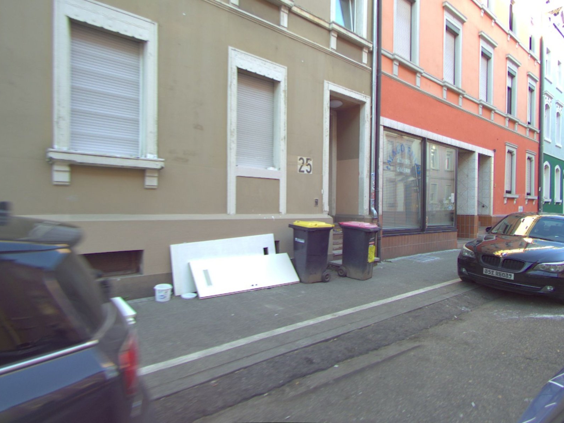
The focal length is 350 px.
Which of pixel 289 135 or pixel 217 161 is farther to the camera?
pixel 289 135

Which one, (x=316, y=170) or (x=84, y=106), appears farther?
(x=316, y=170)

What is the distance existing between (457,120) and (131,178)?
1070cm

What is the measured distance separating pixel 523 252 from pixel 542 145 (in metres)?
15.5

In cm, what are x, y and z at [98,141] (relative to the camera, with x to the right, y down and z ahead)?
(-257, -94, 488)

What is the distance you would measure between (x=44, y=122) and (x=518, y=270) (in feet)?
23.9

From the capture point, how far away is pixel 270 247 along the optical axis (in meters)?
6.47

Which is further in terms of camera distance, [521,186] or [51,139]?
[521,186]

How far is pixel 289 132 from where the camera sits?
6.92m

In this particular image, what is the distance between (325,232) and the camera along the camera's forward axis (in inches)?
250

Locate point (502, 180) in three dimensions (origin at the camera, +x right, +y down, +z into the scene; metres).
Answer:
(9.04, -1.21, 14.42)

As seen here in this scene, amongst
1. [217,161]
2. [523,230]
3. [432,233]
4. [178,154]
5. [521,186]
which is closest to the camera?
[178,154]

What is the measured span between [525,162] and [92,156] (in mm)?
18100

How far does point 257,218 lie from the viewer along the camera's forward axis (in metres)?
6.32

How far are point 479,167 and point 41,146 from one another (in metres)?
14.7

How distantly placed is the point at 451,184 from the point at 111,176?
10.5 metres

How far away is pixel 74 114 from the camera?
467 cm

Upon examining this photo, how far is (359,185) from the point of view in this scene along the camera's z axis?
8.67 metres

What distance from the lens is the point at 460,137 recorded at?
38.9ft

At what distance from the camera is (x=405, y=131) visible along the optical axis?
9730mm

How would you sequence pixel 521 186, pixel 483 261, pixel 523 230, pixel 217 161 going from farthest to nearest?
pixel 521 186
pixel 523 230
pixel 483 261
pixel 217 161

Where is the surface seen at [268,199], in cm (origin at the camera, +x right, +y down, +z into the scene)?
(-26, -22, 656)

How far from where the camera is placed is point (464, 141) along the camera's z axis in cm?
1200
